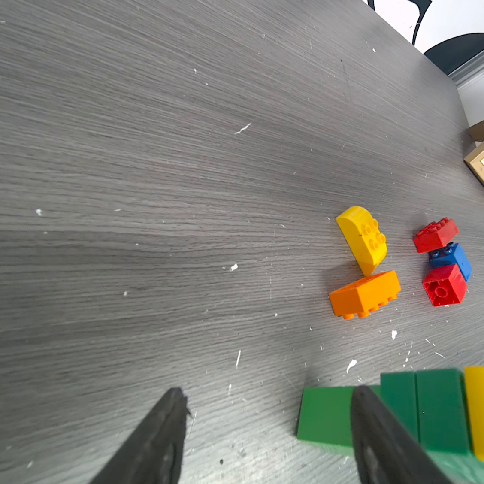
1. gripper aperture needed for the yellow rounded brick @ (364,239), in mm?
Around 34 mm.
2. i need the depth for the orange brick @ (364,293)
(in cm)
Around 23.2 cm.
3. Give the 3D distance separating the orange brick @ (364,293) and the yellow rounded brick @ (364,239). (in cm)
Around 6.1 cm.
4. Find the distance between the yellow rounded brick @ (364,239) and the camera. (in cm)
Around 27.4 cm.
